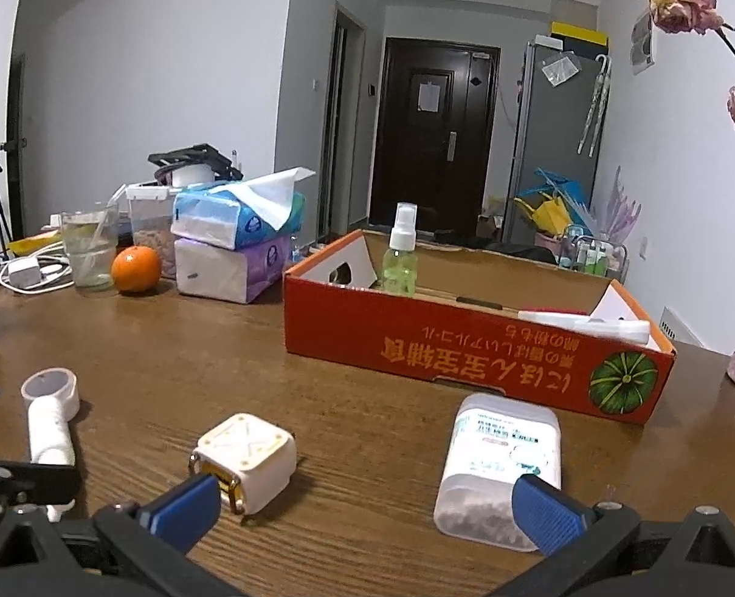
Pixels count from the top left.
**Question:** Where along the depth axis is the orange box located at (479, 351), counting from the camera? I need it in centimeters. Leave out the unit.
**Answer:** 34

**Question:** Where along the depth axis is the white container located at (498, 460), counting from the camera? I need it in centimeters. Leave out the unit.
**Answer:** 21

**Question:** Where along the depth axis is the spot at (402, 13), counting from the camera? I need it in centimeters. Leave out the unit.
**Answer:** 411

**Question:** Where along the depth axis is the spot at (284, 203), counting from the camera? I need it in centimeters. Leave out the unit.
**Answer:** 52

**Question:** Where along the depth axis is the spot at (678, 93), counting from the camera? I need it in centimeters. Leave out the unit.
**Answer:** 133

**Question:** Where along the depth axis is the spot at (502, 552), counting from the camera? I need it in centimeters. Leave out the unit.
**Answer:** 20

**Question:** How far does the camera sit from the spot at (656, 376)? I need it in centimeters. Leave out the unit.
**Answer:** 31

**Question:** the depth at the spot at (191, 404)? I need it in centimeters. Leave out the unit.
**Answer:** 31

